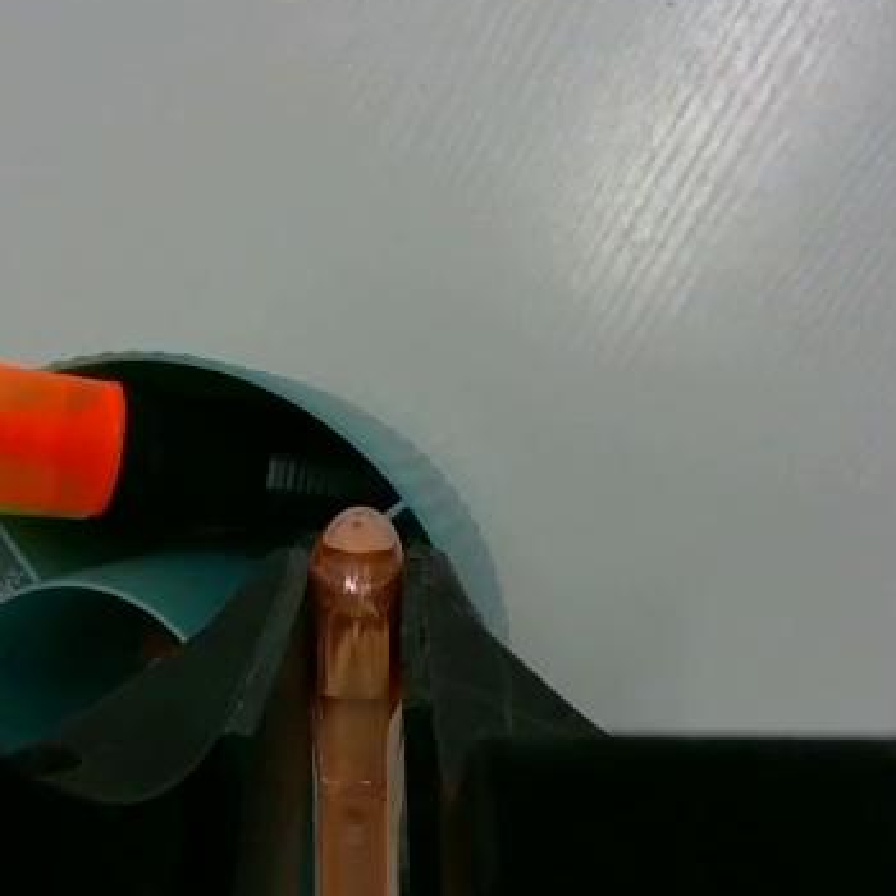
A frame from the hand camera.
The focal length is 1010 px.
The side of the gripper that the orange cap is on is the left.
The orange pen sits three centimetres from the gripper's fingertips.
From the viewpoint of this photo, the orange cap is nineteen centimetres away.
